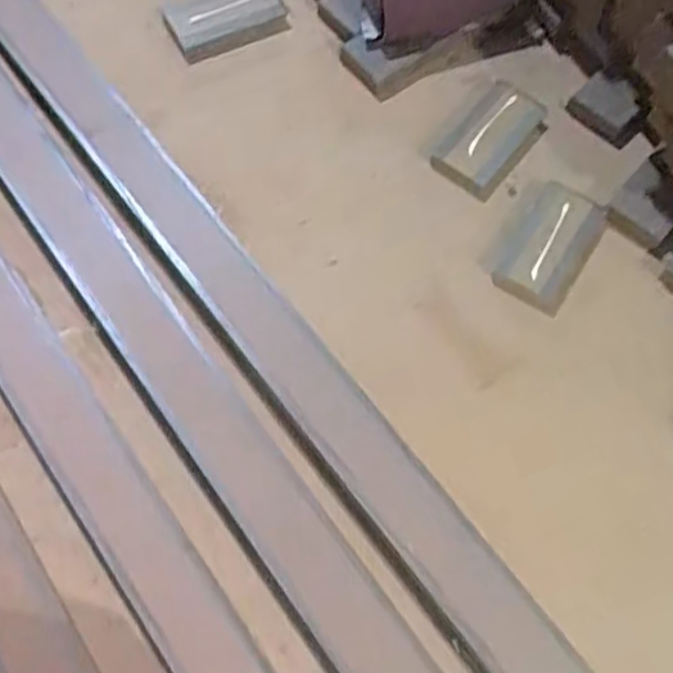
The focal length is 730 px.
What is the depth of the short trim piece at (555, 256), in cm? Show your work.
Opposite edges: (577, 193), (514, 296)
Physical span ~ 7.5 cm
Span in pixels = sqrt((577 - 514)**2 + (296 - 193)**2) = 121 px
Distance from the camera = focal length * physical span / span in pixels = 730 * 7.5 / 121 = 45.2 cm
